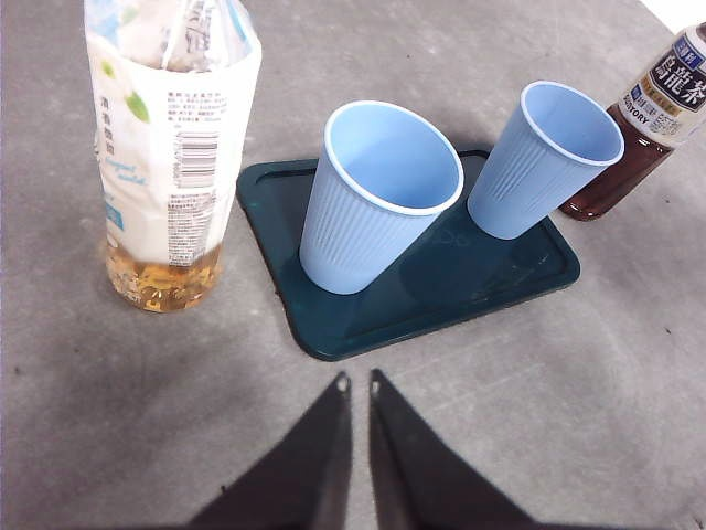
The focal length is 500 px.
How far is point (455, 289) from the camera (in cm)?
38.3
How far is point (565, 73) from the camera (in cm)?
65.0
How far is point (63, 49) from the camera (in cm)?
39.1
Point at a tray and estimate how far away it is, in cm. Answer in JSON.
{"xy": [498, 293], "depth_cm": 39.7}
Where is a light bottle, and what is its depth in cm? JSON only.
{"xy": [166, 145], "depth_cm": 17.9}
